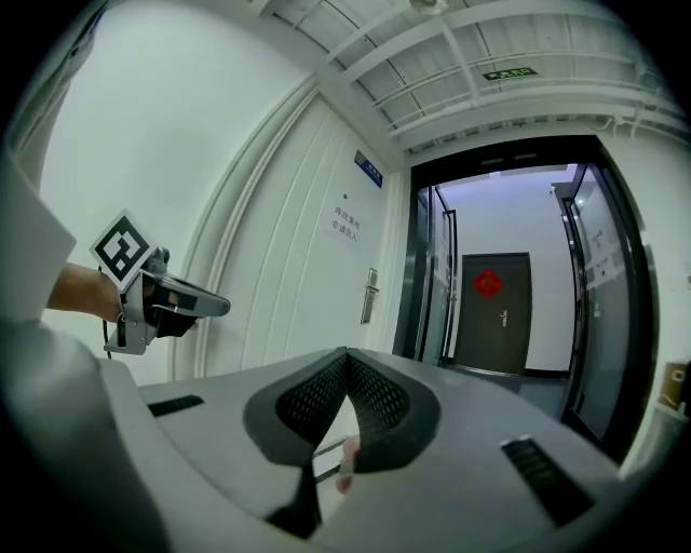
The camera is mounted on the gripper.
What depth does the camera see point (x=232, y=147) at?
406 millimeters
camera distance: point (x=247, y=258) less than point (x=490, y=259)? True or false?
true
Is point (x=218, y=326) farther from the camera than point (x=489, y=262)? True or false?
false
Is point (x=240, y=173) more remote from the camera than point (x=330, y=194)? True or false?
false
